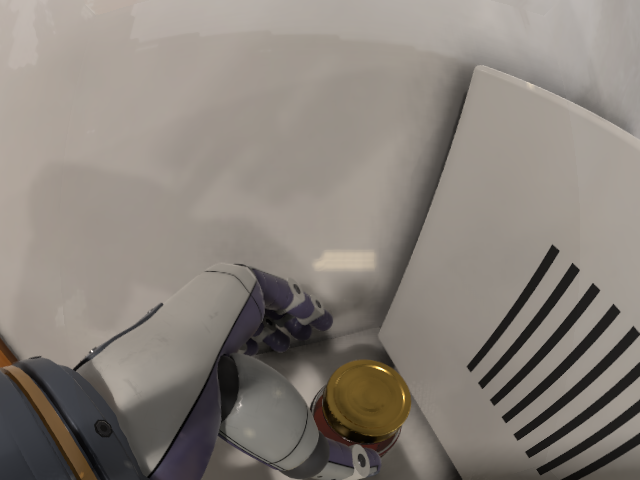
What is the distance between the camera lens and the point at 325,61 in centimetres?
17.1

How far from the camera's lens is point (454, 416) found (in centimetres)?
23.0

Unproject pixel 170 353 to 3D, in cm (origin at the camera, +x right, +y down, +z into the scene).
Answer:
(-3.8, 2.9, 7.5)

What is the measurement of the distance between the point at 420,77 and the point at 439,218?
0.103 meters

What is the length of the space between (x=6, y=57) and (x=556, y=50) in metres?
0.407

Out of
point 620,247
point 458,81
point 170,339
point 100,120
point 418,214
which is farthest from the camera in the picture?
point 418,214

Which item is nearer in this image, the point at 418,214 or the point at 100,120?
the point at 100,120

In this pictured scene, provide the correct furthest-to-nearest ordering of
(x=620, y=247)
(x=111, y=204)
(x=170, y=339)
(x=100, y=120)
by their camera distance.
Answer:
(x=111, y=204) → (x=100, y=120) → (x=620, y=247) → (x=170, y=339)

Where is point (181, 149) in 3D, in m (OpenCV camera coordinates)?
(-0.079, -0.051, 0.172)

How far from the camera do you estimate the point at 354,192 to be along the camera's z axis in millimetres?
239

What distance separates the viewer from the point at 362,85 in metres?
0.188

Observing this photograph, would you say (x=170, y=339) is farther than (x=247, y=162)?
No

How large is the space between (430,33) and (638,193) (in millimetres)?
156

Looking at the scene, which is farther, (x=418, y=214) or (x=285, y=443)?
(x=418, y=214)

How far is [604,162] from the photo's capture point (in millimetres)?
114

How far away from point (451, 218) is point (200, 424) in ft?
0.680

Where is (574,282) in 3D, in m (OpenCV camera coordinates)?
(0.133, 0.022, 0.137)

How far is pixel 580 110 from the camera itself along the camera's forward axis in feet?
0.398

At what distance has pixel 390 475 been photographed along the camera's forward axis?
232 mm

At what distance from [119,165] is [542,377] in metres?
0.277

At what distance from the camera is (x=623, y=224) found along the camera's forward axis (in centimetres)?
10.9

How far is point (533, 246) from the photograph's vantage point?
16.2 centimetres

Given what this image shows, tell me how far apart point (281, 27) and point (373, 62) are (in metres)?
0.061
